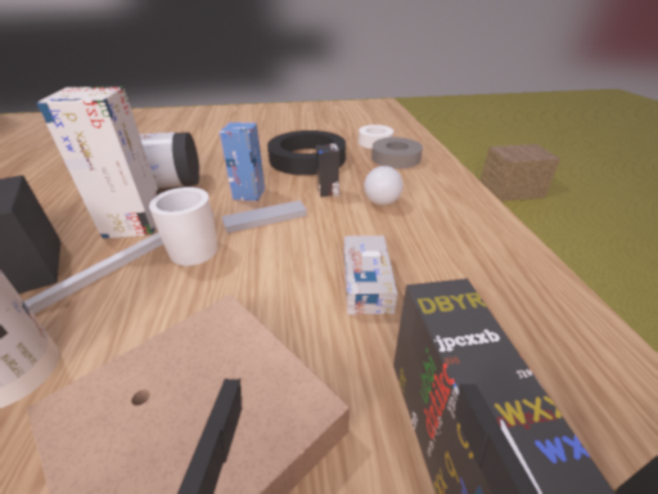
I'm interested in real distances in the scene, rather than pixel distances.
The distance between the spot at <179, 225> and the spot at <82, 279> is 9 centimetres.
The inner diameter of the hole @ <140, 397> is 1 centimetre.
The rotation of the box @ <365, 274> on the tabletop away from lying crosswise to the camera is 90°.
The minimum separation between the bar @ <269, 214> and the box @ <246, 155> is 3 centimetres.
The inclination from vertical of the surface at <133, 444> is 90°.
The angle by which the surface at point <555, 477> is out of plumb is 90°.
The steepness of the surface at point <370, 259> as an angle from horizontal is 0°.
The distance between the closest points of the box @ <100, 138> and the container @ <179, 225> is 3 centimetres.
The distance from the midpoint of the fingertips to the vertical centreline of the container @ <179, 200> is 24 centimetres.
